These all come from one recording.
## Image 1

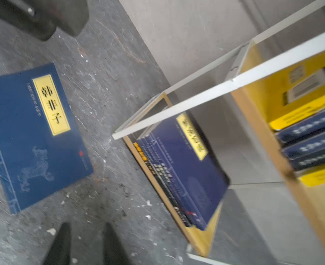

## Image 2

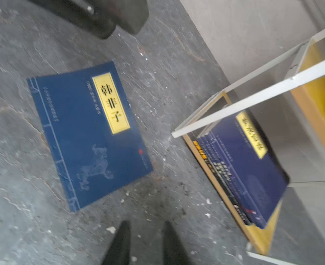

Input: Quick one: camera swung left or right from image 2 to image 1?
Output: right
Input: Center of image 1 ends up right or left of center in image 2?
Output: right
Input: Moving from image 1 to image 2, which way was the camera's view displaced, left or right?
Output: left
